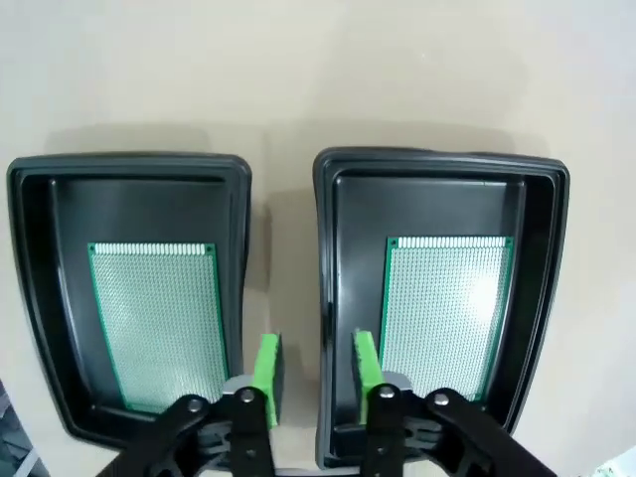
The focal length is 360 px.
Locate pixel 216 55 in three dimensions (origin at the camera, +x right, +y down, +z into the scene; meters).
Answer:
(-0.052, -0.096, 0.160)

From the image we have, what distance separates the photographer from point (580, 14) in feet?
0.529

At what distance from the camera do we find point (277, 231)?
0.608 feet

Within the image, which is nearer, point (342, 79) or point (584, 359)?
point (342, 79)

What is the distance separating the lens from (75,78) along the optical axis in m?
0.154

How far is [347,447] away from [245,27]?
0.254 metres

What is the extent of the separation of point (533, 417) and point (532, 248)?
16.4 cm

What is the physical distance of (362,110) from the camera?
0.173m

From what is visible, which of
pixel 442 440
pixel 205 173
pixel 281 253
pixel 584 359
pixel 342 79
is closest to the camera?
pixel 442 440

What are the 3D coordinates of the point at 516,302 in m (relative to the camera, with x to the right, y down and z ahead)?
(0.124, 0.037, 0.199)

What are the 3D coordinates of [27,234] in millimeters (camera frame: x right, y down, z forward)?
(-161, -5, 150)

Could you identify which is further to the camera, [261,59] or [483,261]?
[483,261]

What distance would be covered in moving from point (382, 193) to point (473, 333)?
4.32 inches

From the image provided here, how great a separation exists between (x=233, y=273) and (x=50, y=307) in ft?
0.420

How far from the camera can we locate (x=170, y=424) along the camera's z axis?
0.296ft

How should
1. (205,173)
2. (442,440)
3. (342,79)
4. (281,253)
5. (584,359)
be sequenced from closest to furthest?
(442,440)
(205,173)
(342,79)
(281,253)
(584,359)

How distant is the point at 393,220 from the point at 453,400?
10.9cm

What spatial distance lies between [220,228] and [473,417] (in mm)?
145

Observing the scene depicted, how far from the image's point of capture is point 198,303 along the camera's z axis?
19.1cm

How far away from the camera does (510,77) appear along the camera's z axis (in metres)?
0.172

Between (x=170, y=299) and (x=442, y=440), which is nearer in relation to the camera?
(x=442, y=440)

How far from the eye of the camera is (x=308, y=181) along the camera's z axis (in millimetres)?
180

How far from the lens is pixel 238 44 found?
0.523 ft
